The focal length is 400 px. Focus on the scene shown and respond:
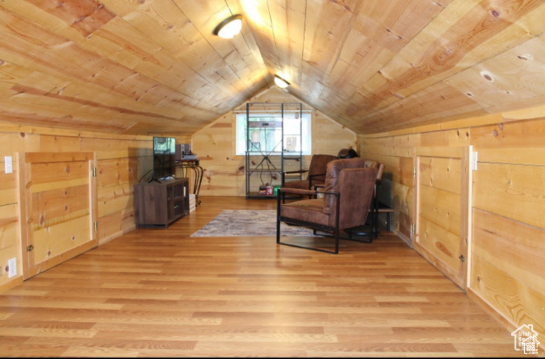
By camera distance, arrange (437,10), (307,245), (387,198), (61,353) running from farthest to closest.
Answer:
(387,198) > (307,245) > (61,353) > (437,10)

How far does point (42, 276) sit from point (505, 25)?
3.42 meters

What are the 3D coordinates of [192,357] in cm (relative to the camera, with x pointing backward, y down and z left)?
(-192, 85, 38)

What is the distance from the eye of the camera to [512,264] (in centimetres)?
213

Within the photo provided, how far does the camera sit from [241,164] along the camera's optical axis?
26.8 feet

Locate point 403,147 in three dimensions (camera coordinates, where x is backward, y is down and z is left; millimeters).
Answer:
(-4414, -350, -1433)

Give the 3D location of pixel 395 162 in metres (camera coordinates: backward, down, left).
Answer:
(-4.80, -0.20, -1.46)

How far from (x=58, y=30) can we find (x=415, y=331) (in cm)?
248

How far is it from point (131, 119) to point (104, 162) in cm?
55

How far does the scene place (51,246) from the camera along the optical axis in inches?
135

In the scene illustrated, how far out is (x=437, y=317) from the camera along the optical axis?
7.72 feet

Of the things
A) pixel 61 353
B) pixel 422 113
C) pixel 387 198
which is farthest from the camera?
pixel 387 198

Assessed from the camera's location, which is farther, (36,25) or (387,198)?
(387,198)

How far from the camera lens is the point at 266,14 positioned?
3.11 meters

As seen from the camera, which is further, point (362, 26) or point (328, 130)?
point (328, 130)

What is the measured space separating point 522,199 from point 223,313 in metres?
1.77

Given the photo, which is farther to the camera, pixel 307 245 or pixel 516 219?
pixel 307 245

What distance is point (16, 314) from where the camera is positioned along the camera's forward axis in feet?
7.97

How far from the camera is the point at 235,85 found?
19.4ft

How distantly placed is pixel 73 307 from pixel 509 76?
107 inches

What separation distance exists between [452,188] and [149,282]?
237 centimetres

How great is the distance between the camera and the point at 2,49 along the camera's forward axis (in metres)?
2.04

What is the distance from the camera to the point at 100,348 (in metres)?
2.00
